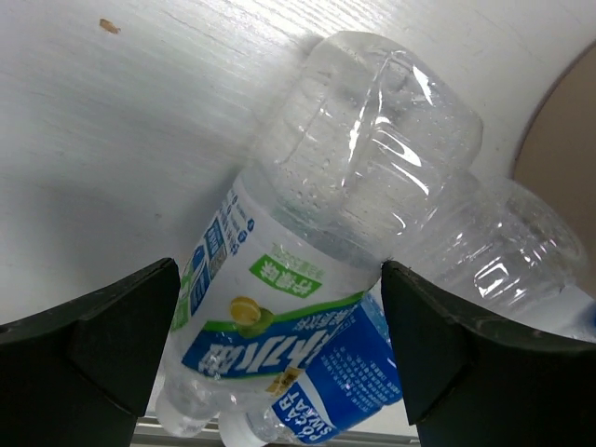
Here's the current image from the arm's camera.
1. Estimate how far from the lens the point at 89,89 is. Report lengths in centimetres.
Roughly 14.2 centimetres.
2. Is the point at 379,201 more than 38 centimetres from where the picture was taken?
No.
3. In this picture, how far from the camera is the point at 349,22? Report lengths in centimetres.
About 15.1 centimetres.
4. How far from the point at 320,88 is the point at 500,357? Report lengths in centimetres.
About 12.9 centimetres, straight-line.
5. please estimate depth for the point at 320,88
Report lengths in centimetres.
Somewhere near 15.9 centimetres.
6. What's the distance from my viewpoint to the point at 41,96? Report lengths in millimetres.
Around 140 millimetres.
